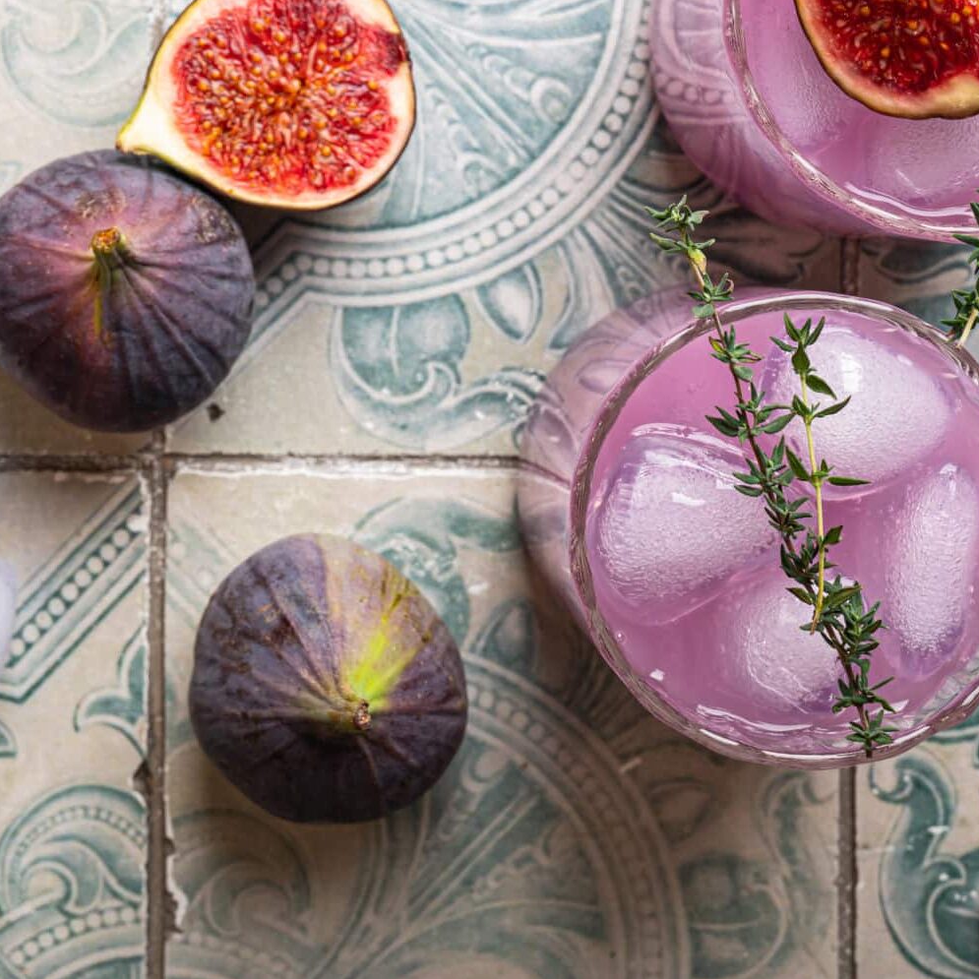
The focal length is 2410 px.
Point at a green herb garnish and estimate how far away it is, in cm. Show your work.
Pixel: (788, 474)
Opposite edges: (682, 202), (884, 741)
Span in the image = √((884 − 682)² + (741 − 202)²) = 576 px
True span ≈ 10.0 cm
Distance from the camera = focal length × true span ÷ span in the image = 2410 × 10.0 ÷ 576 = 41.8 cm
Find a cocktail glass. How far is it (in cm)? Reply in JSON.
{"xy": [721, 546], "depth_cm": 43.0}
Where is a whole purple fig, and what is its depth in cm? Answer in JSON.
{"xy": [111, 289], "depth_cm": 44.9}
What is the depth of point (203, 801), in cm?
50.2
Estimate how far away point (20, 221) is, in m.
0.463
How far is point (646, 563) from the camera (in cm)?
43.3
